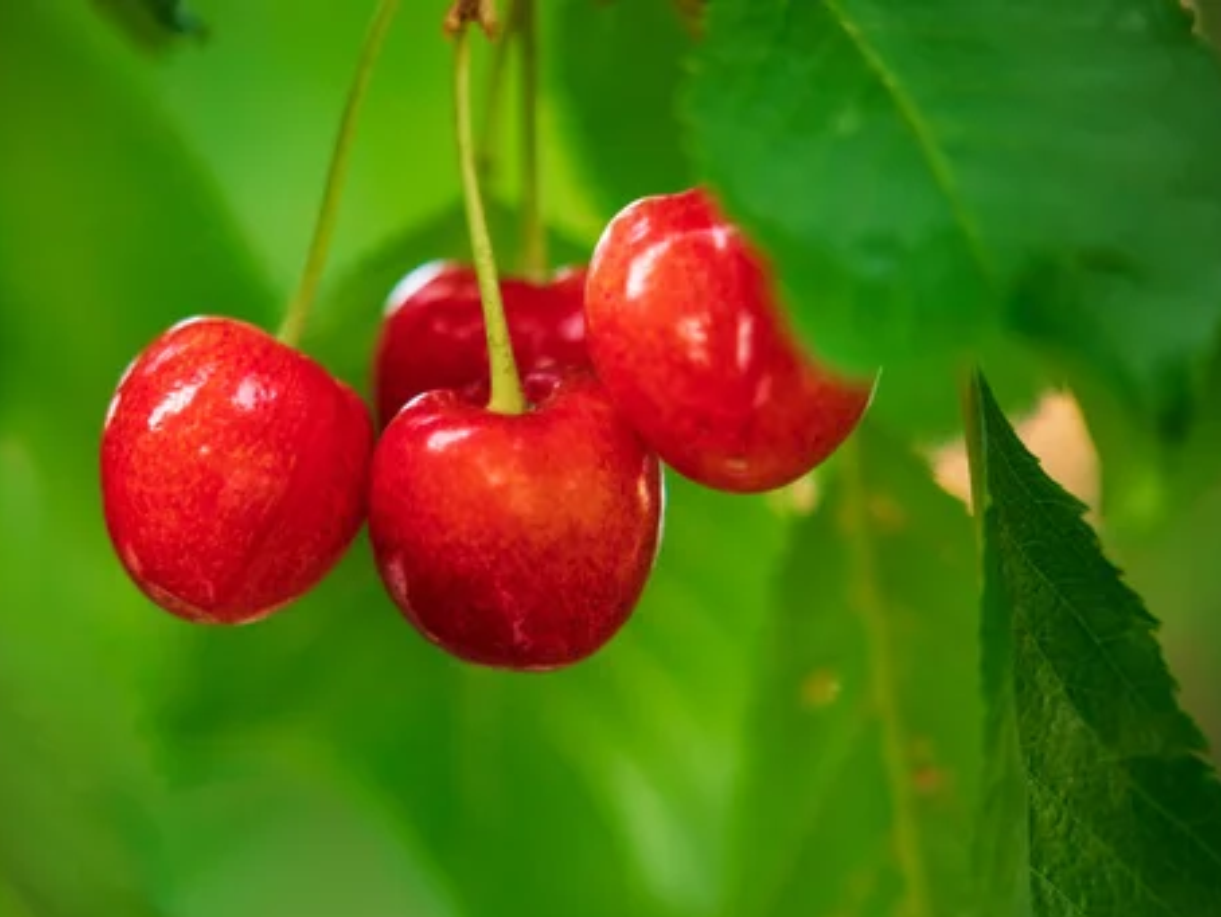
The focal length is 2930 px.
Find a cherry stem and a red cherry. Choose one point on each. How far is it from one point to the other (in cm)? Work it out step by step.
Cherry stem: pixel (482, 246), depth ≈ 22.6 cm
Red cherry: pixel (232, 471), depth ≈ 22.5 cm
Difference across the image ≈ 2.6 cm
Depth difference = 22.6 - 22.5 = 0.1 cm
Straight-line distance = √(difference across the image² + depth difference²) = √(2.6² + 0.1²) = 2.6 cm
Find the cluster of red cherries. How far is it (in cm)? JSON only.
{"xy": [469, 463], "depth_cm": 21.9}
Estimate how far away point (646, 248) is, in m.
0.212
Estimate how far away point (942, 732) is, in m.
0.315
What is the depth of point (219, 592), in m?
0.228
